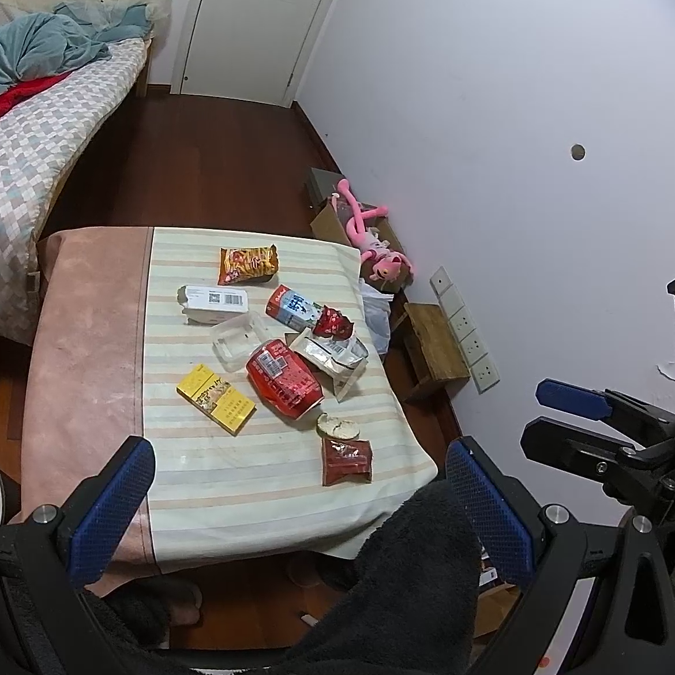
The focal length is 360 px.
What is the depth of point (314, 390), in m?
0.48
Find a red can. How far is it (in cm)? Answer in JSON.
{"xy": [281, 377], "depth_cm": 48.2}
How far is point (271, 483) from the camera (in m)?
0.45
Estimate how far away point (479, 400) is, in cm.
101.5
